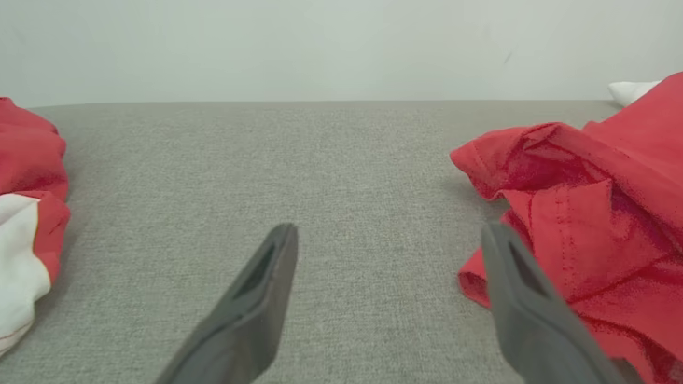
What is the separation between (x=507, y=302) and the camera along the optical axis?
3.26 inches

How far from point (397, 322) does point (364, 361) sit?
0.079 feet

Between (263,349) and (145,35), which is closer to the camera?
(263,349)

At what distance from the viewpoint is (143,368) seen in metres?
0.19

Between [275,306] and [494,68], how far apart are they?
579 millimetres

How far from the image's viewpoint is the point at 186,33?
55.8 centimetres

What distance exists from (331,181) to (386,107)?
0.15 m

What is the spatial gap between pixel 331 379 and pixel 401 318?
0.04 metres

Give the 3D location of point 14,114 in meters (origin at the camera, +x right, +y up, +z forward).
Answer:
(-0.235, 0.056, 0.345)

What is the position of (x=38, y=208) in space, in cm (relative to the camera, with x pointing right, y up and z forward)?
(-15.1, -0.9, 23.6)

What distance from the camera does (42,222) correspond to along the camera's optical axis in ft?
0.76

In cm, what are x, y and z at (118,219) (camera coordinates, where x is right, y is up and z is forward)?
(-12.7, -1.6, 26.8)

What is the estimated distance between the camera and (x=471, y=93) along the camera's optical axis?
1.992 ft

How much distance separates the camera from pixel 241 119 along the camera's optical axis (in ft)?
1.29

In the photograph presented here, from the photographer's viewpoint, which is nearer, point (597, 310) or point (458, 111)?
point (597, 310)

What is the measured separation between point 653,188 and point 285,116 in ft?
0.92

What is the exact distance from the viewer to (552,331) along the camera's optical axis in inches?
2.83

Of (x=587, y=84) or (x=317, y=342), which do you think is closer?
(x=317, y=342)

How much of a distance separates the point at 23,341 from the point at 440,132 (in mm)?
292

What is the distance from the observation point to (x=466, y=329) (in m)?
0.20

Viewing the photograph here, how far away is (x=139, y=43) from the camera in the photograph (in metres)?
0.56

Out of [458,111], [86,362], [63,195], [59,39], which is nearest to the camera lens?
[86,362]

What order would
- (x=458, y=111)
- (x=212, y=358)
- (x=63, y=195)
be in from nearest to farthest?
(x=212, y=358), (x=63, y=195), (x=458, y=111)
